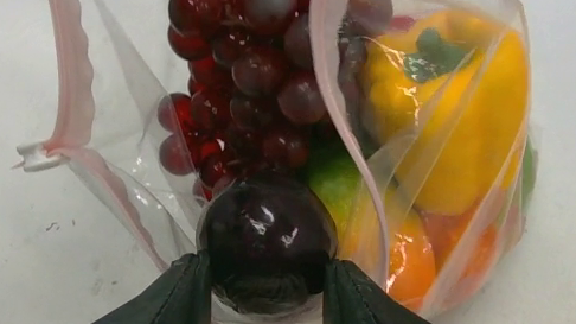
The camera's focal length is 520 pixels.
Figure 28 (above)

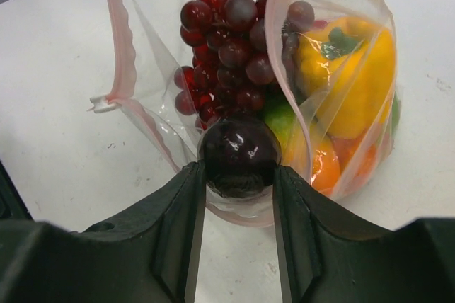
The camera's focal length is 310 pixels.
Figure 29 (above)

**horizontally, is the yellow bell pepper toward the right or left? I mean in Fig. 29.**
Right

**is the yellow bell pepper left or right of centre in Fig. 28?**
Right

